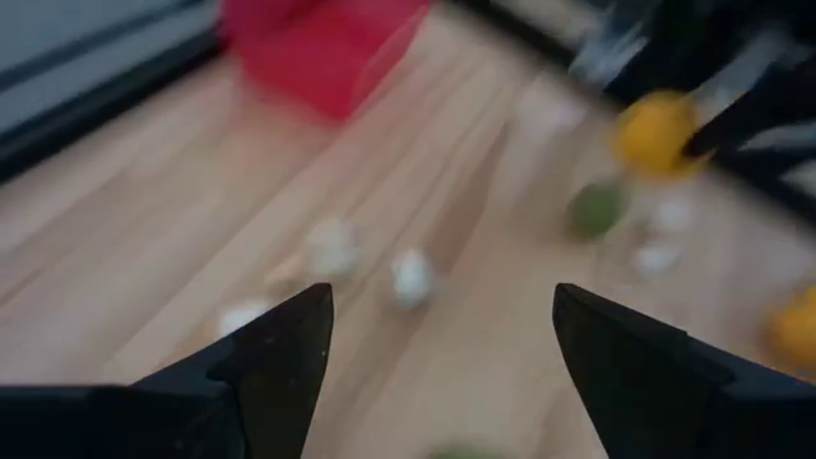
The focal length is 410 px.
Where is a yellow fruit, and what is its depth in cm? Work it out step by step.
Position in the image: (658, 123)
Opposite edges: (648, 95), (667, 179)
Size in the image = √((667 − 648)² + (179 − 95)²) = 86 px
Real size ≈ 5.8 cm
Distance from the camera = focal length × real size / size in the image = 410 × 5.8 / 86 = 27.7 cm
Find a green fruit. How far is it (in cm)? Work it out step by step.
Position in the image: (596, 209)
Opposite edges: (573, 231), (620, 184)
Size in the image = √((620 − 573)² + (231 − 184)²) = 66 px
Real size ≈ 5.9 cm
Distance from the camera = focal length × real size / size in the image = 410 × 5.9 / 66 = 36.7 cm
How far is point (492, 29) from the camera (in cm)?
52.3
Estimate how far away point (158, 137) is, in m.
0.312
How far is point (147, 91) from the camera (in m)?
0.322
